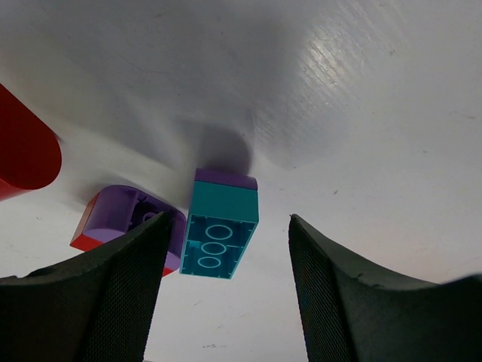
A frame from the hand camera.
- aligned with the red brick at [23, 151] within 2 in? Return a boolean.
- false
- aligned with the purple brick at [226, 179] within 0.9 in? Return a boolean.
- true
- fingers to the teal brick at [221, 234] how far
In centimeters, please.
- My estimate: 1 cm.
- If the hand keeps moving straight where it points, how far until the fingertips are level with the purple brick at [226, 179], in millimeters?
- Something like 15 mm.
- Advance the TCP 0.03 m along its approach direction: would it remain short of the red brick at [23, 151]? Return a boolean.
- false
